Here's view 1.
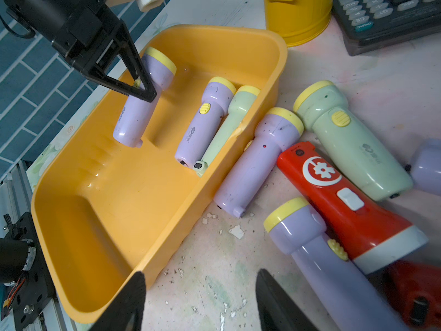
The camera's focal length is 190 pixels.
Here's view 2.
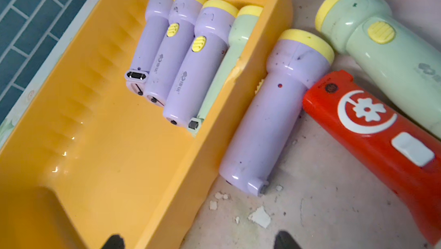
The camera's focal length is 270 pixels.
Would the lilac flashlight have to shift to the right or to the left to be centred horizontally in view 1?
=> right
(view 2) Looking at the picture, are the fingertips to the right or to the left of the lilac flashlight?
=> left
